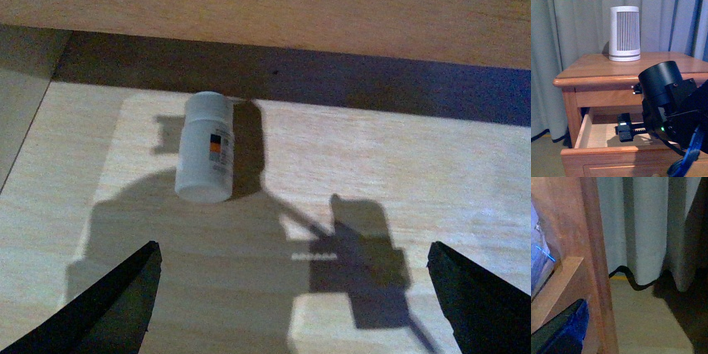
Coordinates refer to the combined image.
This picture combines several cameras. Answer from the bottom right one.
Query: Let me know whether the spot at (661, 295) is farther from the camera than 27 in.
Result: yes
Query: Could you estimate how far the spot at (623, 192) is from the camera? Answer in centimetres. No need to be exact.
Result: 80
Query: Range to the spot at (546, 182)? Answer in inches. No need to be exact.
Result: 12
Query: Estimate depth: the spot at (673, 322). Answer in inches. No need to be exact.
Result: 31
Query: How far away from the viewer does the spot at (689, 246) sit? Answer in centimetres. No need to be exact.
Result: 79
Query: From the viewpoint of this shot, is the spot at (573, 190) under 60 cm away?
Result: yes
